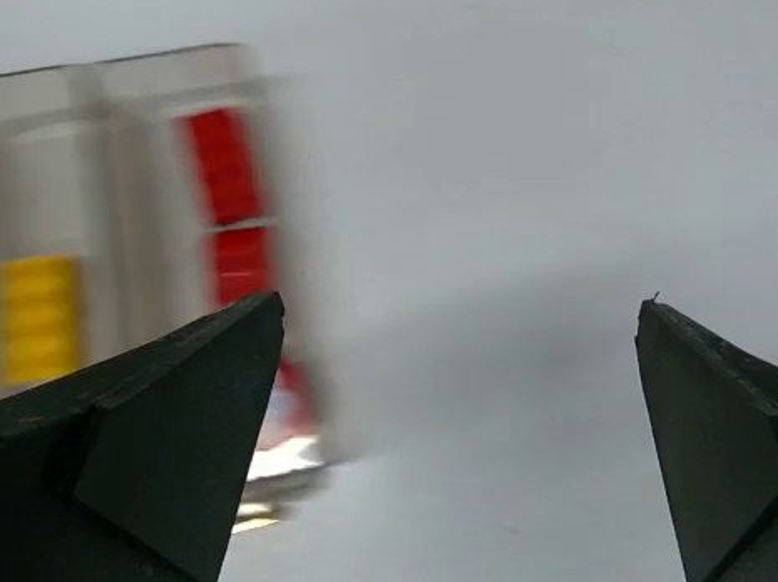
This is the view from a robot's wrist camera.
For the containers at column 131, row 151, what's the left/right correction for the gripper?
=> Left 19.9 cm
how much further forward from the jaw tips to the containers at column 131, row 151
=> Around 19.7 cm
